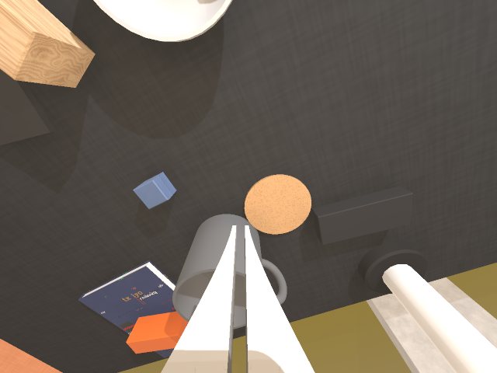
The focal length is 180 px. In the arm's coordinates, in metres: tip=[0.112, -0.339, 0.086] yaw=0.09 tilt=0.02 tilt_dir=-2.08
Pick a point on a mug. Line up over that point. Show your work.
Mug: pixel (208, 261)
Where the gripper would land: (242, 171)
Error right in the image ≈ -0.031 m
Error up in the image ≈ -0.061 m
Image right, in the arm's axes = (cos(yaw), sin(yaw)) = (cos(0.09), sin(0.09)) = (0.996, 0.090)
Image up, in the arm's axes = (-sin(yaw), cos(yaw)) = (-0.090, 0.996)
Move = error right × image right + error up × image up = -0.031 × (0.996, 0.090) + (-0.061) × (-0.090, 0.996) = (-0.025, -0.064) m
Goal = tip + move = (0.112, -0.339) + (-0.025, -0.064) = (0.087, -0.403) m
Distance to move = √((-0.025)² + (-0.064)²) = 0.069 m
Lined up before the move (within 0.02 m)? 0.069 ≥ 0.02, so no
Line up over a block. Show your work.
Block: pixel (39, 46)
Where the gripper would land: (242, 171)
Error right in the image ≈ -0.143 m
Error up in the image ≈ 0.106 m
Image right, in the arm's axes = (cos(yaw), sin(yaw)) = (cos(0.09), sin(0.09)) = (0.996, 0.090)
Image up, in the arm's axes = (-sin(yaw), cos(yaw)) = (-0.090, 0.996)
Move = error right × image right + error up × image up = -0.143 × (0.996, 0.090) + 0.106 × (-0.090, 0.996) = (-0.152, 0.093) m
Goal = tip + move = (0.112, -0.339) + (-0.152, 0.093) = (-0.040, -0.246) m
Distance to move = √((-0.152)² + 0.093²) = 0.178 m
Lined up before the move (within 0.02 m)? 0.178 ≥ 0.02, so no
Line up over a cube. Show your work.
Cube: pixel (155, 190)
Where the gripper would land: (242, 171)
Error right in the image ≈ -0.094 m
Error up in the image ≈ -0.014 m
Image right, in the arm's axes = (cos(yaw), sin(yaw)) = (cos(0.09), sin(0.09)) = (0.996, 0.090)
Image up, in the arm's axes = (-sin(yaw), cos(yaw)) = (-0.090, 0.996)
Move = error right × image right + error up × image up = -0.094 × (0.996, 0.090) + (-0.014) × (-0.090, 0.996) = (-0.092, -0.022) m
Goal = tip + move = (0.112, -0.339) + (-0.092, -0.022) = (0.020, -0.361) m
Distance to move = √((-0.092)² + (-0.022)²) = 0.095 m
Lined up before the move (within 0.02 m)? 0.095 ≥ 0.02, so no
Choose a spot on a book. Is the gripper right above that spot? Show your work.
Book: pixel (133, 298)
Where the gripper would land: (242, 171)
Error right in the image ≈ -0.174 m
Error up in the image ≈ -0.210 m
Image right, in the arm's axes = (cos(yaw), sin(yaw)) = (cos(0.09), sin(0.09)) = (0.996, 0.090)
Image up, in the arm's axes = (-sin(yaw), cos(yaw)) = (-0.090, 0.996)
Move = error right × image right + error up × image up = -0.174 × (0.996, 0.090) + (-0.210) × (-0.090, 0.996) = (-0.154, -0.225) m
Goal = tip + move = (0.112, -0.339) + (-0.154, -0.225) = (-0.042, -0.564) m
Distance to move = √((-0.154)² + (-0.225)²) = 0.273 m
Lined up (within 0.02 m)? 0.273 ≥ 0.02, so no
